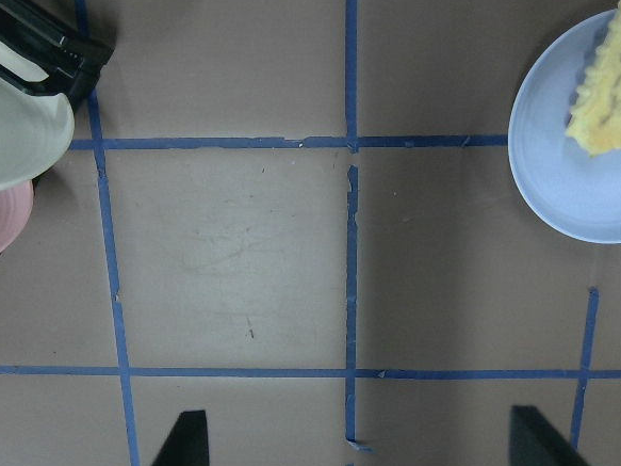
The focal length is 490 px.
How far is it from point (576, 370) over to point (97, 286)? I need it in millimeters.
~508 millimeters

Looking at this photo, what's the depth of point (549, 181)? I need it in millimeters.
Point (549, 181) sits about 456 millimeters away.

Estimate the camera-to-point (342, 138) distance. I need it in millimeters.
I'd estimate 464 millimeters.

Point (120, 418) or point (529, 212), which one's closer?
The nearer one is point (529, 212).

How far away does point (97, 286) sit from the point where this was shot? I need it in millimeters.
About 514 millimeters from the camera.

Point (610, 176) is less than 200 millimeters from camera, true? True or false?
false

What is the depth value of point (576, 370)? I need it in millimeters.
Close to 510 millimeters.

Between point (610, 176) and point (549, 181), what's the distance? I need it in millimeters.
They're about 58 millimeters apart.

